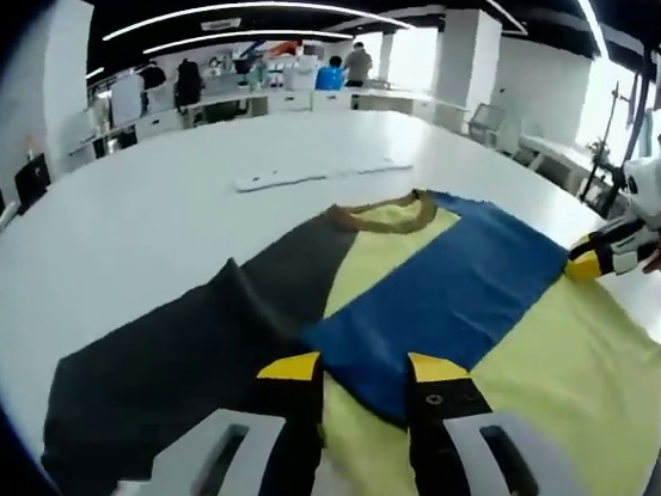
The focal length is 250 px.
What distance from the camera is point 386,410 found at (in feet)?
0.37

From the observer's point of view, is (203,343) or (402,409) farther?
(203,343)

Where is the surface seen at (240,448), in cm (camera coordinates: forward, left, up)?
(4.8, 2.6, -5.2)

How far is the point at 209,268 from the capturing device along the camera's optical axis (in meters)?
0.21

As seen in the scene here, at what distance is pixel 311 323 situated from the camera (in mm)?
165

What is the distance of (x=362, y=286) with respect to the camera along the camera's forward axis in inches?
7.58

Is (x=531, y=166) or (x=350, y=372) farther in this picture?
(x=531, y=166)

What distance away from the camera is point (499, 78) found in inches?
120.68

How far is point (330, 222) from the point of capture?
0.26m

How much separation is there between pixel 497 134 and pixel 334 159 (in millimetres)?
2961

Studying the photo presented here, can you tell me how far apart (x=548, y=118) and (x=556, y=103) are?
35.2cm

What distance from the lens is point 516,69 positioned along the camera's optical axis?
105.66 inches

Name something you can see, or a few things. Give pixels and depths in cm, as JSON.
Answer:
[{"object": "brown collar", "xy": [384, 213], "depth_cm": 27.9}, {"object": "flat white strip", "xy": [314, 176], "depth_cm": 36.7}, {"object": "white table", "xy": [147, 203], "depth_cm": 30.9}]

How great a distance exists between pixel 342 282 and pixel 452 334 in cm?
9.2

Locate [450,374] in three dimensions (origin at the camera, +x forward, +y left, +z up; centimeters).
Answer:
(7.8, -4.3, -4.8)

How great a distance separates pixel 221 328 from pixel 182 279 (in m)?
0.07

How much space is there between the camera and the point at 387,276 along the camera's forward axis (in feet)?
0.65

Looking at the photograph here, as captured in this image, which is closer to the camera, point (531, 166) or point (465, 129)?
point (531, 166)
